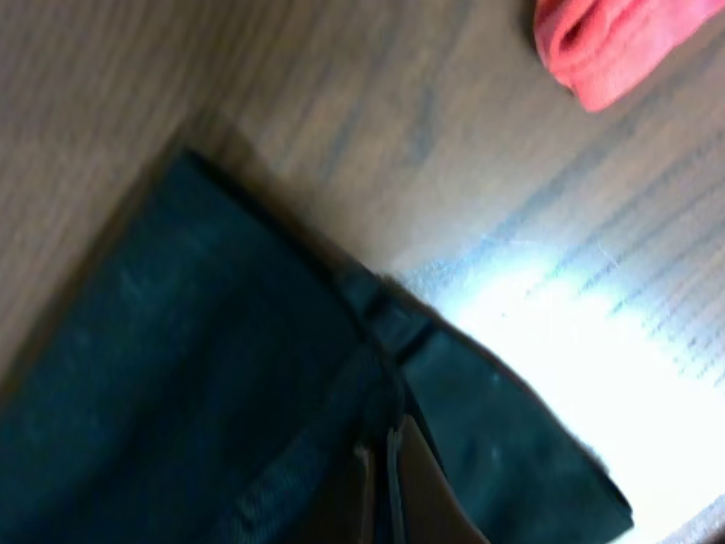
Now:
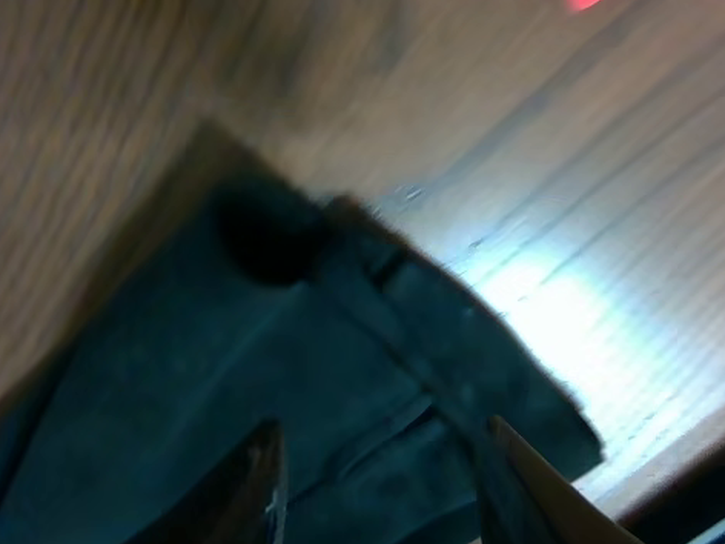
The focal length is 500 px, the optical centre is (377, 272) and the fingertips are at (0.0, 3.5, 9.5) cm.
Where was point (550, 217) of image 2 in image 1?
[573, 289]
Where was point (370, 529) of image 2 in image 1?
out of view
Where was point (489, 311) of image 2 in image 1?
[516, 377]
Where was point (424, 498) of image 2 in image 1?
out of view
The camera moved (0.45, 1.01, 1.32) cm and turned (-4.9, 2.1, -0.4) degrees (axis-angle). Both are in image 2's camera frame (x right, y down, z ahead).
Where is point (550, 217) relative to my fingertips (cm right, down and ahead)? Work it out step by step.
Same point in image 1: (573, 289)
Lens distortion: small
With the camera's turn undone = (573, 289) rotated by (4.9, -2.1, 0.4) degrees = (552, 248)
Shift in y = 248 - 217 = 31 px
Pixels from centre = 248 - 272 = -24 px
Depth = (focal length * move down - pixels from centre * move ahead) / shift = (500 * 1.01 - (-24) * 1.32) / 31 = (505 - (-31.68)) / 31 = 536.68 / 31 = 17.3 cm
Right of the camera = (x - centre x) * depth / focal length = (550 - 377) * 17.3 / 500 = 6.0 cm
Down from the camera = (y - centre y) * depth / focal length = (217 - 272) * 17.3 / 500 = -1.9 cm
From the fingertips = (right, down, depth) - fingertips = (6.0, -1.9, 17.3) - (0.0, 3.5, 9.5) = (6.0, -5.4, 7.8) cm
Is that point where the fingertips would close? no
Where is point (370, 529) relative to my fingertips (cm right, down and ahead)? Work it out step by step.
Same point in image 1: out of view, so can't triangulate
Estimated depth ≈ 20.9 cm
Right of the camera = (x - centre x) * depth / focal length = (370 - 377) * 20.9 / 500 = -0.3 cm
Down from the camera = (y - centre y) * depth / focal length = (529 - 272) * 20.9 / 500 = 10.7 cm
From the fingertips = (right, down, depth) - fingertips = (-0.3, 10.7, 20.9) - (0.0, 3.5, 9.5) = (-0.3, 7.2, 11.4) cm
Is that point where the fingertips would close? no
